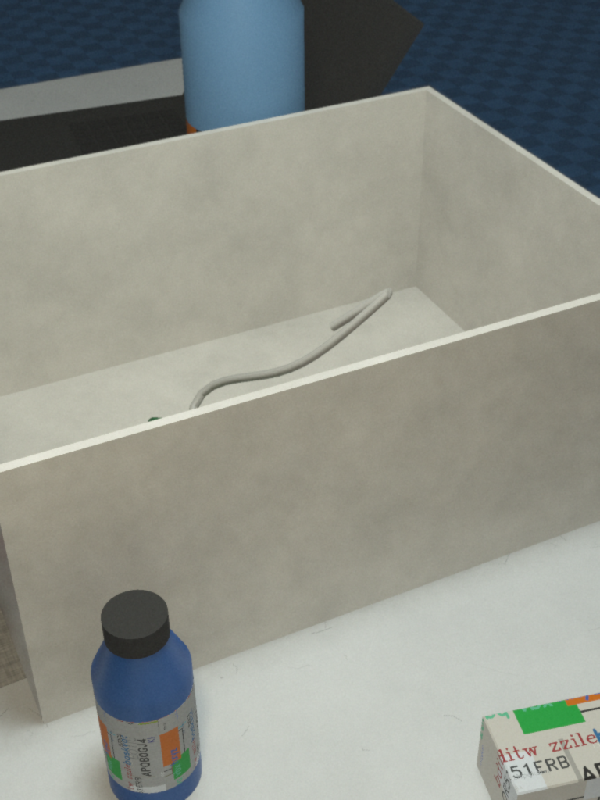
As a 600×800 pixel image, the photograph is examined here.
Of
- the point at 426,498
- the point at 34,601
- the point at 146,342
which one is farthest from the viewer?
the point at 146,342

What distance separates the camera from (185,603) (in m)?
0.616

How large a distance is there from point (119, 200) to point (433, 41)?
9.579 feet

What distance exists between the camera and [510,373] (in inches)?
24.83

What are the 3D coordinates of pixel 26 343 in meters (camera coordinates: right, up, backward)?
(-0.193, 0.040, -0.835)

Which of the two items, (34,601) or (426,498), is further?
(426,498)

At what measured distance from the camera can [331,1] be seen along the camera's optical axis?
3.516ft

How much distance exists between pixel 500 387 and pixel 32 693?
0.984 feet

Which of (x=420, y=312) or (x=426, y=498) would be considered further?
(x=420, y=312)

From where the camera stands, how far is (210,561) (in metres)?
0.608

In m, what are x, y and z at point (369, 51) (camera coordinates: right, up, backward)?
(0.059, 0.293, -0.994)

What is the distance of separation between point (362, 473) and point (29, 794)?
0.232 meters

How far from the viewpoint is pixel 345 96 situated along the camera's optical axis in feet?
3.294

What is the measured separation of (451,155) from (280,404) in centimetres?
36.1

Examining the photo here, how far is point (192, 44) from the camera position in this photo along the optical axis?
81.5 centimetres

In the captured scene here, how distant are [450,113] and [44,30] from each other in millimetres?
3077

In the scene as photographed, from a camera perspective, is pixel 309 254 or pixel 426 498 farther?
pixel 309 254

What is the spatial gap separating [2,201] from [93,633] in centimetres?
31.4

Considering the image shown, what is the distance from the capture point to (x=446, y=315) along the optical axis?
3.053 ft

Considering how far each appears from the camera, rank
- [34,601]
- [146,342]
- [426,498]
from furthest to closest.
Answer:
[146,342] > [426,498] > [34,601]

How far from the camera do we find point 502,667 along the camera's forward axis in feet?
2.123

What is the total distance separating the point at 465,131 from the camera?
2.737 feet

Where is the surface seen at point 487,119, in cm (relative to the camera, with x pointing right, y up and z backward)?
(48.6, 72.6, -305.4)
